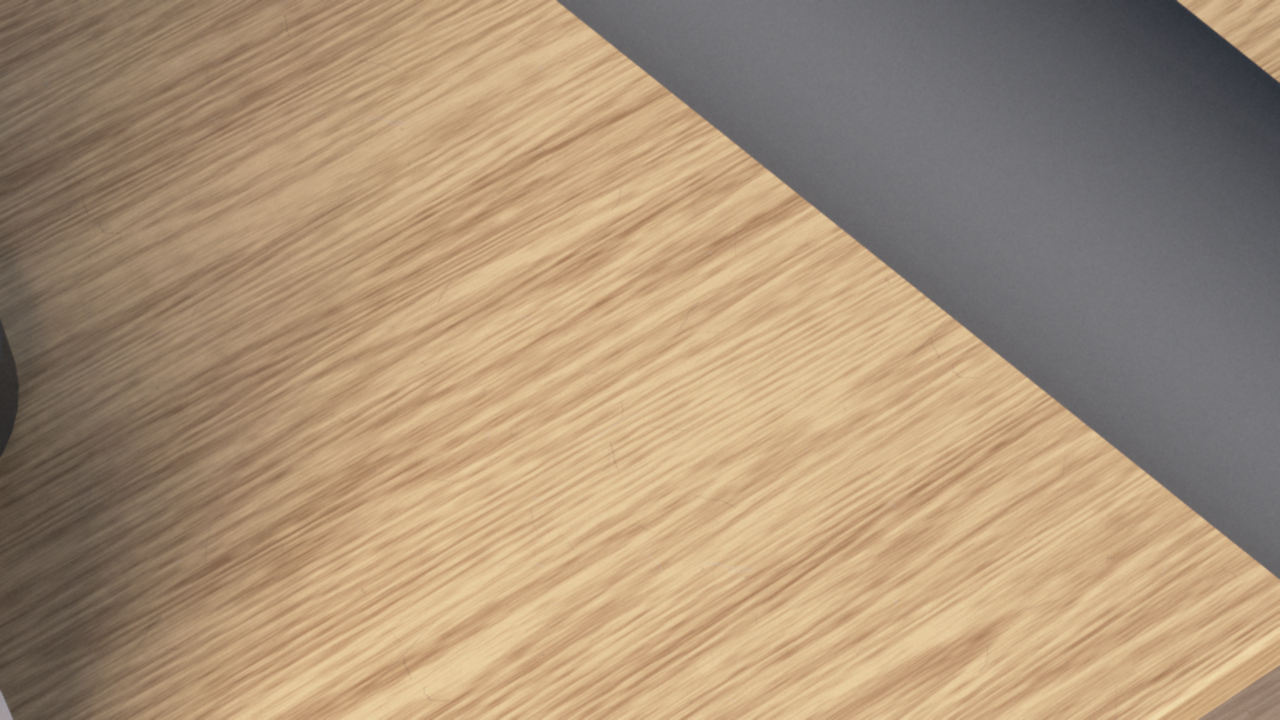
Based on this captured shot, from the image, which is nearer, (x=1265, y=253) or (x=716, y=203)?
(x=1265, y=253)

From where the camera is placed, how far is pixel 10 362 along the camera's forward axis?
0.86 meters

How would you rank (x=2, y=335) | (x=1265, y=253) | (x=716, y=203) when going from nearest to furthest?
(x=1265, y=253) < (x=2, y=335) < (x=716, y=203)

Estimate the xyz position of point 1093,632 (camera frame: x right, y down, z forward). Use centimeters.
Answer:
(12.4, 7.4, 84.3)

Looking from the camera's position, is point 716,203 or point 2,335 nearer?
point 2,335

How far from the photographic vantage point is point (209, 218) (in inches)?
35.69

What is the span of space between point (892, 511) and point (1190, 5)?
200mm

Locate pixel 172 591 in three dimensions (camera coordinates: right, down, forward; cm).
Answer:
(-12.8, 6.3, 84.7)

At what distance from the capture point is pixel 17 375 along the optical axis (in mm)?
880

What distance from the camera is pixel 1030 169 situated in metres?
0.39

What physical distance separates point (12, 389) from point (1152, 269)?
0.53 metres

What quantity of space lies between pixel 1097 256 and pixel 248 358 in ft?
1.72

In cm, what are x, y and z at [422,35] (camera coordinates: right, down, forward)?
(-6.6, -9.9, 94.0)

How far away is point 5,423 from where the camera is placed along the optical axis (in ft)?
2.82

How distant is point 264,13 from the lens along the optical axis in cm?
94.3

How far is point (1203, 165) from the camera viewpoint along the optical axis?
38.7 centimetres

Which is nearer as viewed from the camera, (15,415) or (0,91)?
(15,415)

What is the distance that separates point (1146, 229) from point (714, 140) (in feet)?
1.77

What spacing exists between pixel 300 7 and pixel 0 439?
0.566 feet

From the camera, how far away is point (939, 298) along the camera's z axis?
40.9 cm

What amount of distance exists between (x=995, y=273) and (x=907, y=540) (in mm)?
466

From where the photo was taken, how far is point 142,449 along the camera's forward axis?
868mm

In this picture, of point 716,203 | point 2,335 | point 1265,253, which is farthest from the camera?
point 716,203
